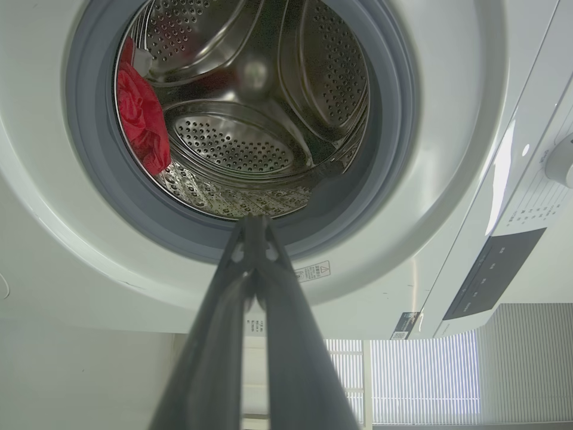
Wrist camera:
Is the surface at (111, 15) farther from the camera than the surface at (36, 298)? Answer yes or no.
No
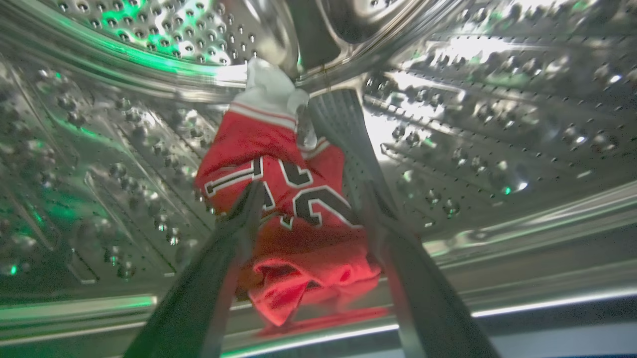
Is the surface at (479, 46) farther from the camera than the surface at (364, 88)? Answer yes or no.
No
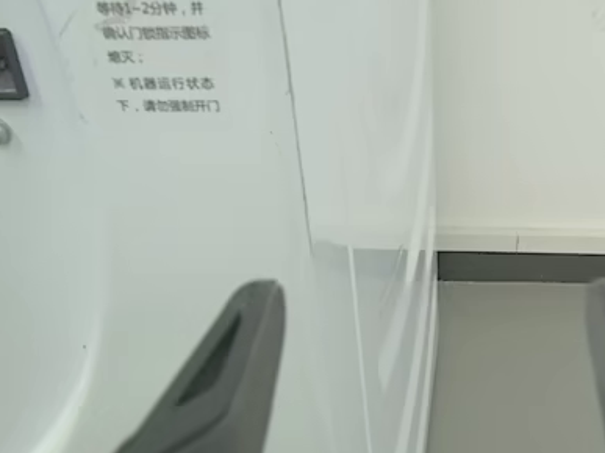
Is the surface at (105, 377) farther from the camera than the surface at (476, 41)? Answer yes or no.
No
